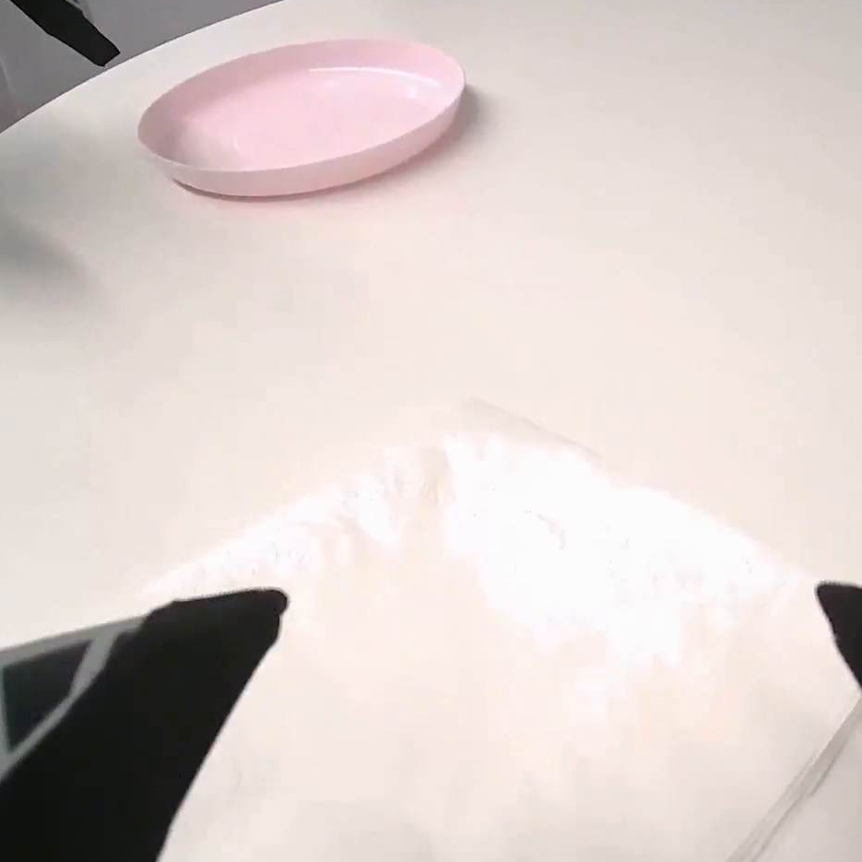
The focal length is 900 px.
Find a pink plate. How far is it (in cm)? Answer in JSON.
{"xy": [295, 117], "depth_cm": 52.6}
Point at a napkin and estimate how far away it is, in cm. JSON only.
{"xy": [540, 714], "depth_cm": 22.6}
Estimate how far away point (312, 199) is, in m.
0.446
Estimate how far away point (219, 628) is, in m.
0.101
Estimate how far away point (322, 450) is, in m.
0.306
